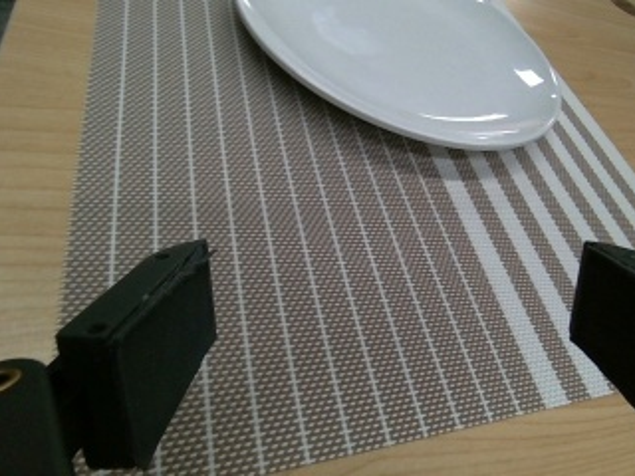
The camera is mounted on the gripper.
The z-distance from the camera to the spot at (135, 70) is 19.6 centimeters.
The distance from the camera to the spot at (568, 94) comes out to 29.5 centimeters.
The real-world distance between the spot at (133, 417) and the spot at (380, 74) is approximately 22.2 centimeters.
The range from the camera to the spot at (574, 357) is 16.3 centimeters.
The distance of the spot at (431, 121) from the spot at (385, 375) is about 14.1 centimeters.
